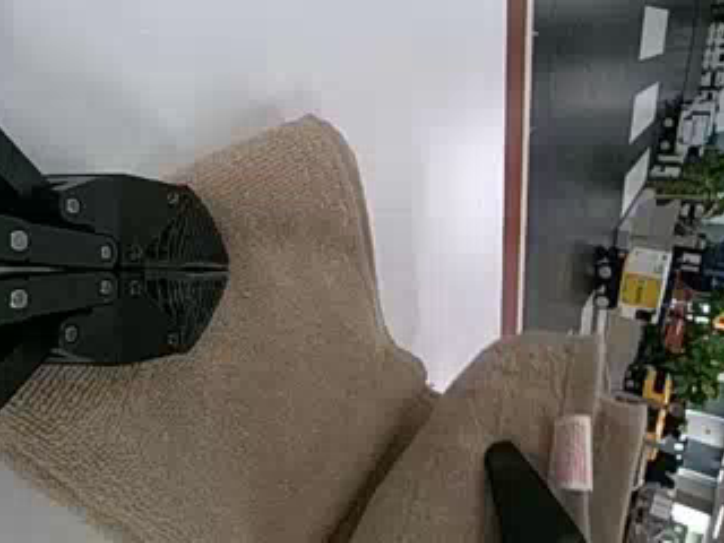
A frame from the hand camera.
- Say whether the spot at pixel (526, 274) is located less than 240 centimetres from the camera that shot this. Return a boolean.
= false
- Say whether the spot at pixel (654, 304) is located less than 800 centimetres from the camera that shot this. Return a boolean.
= true
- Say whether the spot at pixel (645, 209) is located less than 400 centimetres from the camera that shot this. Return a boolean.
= false
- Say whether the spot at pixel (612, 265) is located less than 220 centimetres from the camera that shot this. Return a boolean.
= false
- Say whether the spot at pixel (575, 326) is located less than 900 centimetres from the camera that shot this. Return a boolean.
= true
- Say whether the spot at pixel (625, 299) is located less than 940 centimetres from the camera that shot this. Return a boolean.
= true
